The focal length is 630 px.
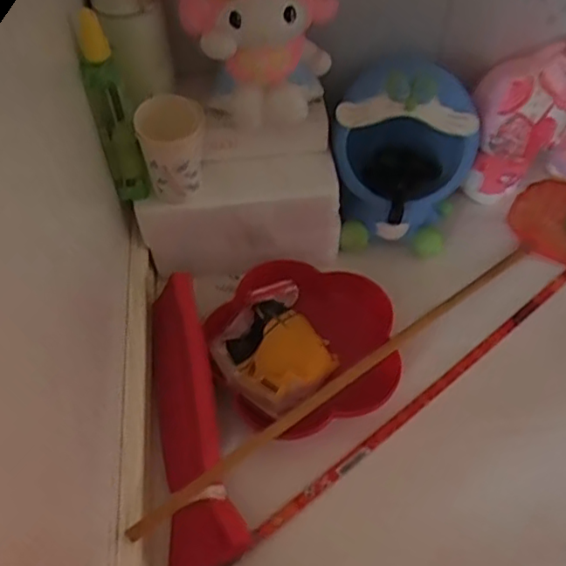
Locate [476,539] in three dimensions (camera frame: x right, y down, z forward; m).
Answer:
(0.194, 0.257, 0.630)

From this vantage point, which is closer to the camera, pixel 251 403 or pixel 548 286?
pixel 251 403

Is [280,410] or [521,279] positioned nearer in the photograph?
[280,410]

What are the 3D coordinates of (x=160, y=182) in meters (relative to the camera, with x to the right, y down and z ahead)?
(-0.130, -0.106, 0.669)

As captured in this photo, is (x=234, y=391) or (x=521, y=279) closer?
(x=234, y=391)

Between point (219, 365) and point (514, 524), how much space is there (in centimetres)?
34.0

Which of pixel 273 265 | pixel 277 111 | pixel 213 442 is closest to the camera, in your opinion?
pixel 213 442

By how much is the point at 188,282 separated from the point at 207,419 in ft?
0.523

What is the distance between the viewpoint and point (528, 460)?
0.637 metres

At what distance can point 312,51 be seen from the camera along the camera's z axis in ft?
2.190

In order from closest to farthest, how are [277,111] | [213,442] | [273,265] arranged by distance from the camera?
1. [213,442]
2. [277,111]
3. [273,265]

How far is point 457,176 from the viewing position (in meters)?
0.746

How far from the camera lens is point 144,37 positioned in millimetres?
621

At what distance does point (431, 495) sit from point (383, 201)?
13.11 inches

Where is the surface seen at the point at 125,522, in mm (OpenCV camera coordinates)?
(-133, 203, 536)

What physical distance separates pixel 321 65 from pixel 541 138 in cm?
28.3

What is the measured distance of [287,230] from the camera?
745 mm

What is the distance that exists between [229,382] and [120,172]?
0.251 m

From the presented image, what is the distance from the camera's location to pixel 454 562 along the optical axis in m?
0.627

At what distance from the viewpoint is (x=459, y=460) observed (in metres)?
0.641

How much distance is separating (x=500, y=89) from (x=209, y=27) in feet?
1.089

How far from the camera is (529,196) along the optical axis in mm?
851

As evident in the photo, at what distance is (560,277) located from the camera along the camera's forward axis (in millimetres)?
768
